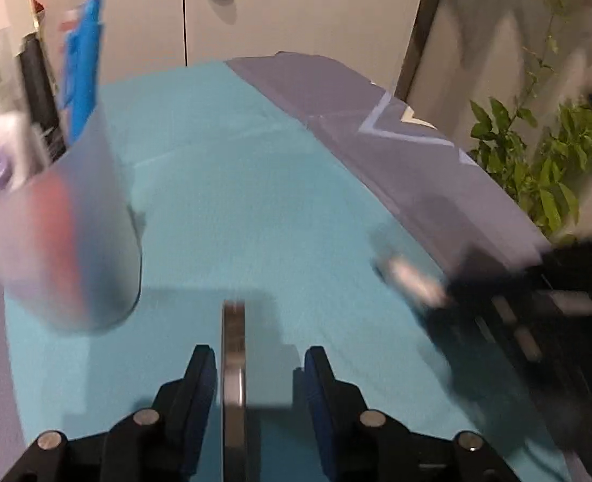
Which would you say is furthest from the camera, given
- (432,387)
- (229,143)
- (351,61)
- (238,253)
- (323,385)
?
(351,61)

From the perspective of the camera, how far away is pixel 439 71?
0.742 m

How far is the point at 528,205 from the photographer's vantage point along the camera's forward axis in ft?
1.681

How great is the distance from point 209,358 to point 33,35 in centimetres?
15.5

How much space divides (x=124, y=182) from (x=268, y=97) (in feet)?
0.565

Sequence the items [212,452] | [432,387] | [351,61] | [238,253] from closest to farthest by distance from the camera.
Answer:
[212,452] < [432,387] < [238,253] < [351,61]

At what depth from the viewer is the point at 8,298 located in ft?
0.445

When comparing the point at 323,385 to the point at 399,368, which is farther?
the point at 399,368

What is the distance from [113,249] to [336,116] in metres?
0.244

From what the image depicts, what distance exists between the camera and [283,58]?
403mm

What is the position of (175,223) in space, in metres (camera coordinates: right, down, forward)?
(-0.072, -0.011, 0.189)

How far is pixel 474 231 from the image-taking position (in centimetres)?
22.7

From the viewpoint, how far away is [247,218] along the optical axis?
0.654ft

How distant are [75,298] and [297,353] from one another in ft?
0.336

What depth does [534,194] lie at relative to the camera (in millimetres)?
500

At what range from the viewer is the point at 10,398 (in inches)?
4.01

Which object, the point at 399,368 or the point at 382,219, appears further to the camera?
the point at 382,219

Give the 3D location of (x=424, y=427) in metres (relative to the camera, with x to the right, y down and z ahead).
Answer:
(0.064, 0.086, 0.130)

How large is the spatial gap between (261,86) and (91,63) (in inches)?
10.16

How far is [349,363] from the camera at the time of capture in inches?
5.84

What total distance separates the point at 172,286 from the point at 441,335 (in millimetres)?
148

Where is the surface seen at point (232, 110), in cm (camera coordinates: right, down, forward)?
(-5.6, -12.2, 28.4)

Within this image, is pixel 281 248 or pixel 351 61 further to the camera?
pixel 351 61
